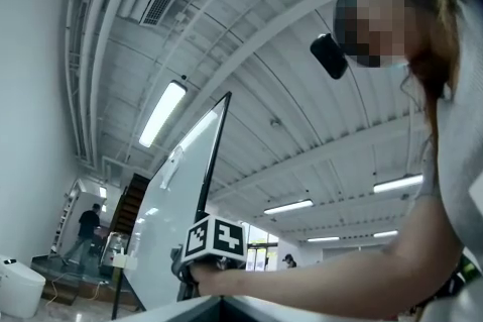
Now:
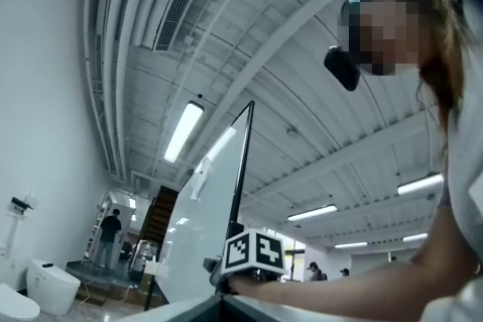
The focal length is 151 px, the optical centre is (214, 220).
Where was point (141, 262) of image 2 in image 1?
[110, 256]
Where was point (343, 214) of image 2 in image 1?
[318, 209]
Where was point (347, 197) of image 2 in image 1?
[323, 193]
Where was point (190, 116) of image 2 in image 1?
[170, 98]
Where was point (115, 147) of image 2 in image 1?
[86, 129]
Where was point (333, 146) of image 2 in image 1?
[314, 142]
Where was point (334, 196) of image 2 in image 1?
[310, 191]
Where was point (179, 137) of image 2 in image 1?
[157, 120]
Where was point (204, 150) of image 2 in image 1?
[181, 137]
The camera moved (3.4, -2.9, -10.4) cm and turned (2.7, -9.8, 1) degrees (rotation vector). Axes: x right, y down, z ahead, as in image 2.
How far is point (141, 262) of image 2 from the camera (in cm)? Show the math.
Match in image 1: (110, 256)
Lens distortion: too large to triangulate
Estimated depth ≈ 351.2 cm
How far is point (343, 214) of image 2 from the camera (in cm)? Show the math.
Match in image 1: (318, 209)
Lens distortion: too large to triangulate
Estimated depth ≈ 290.6 cm
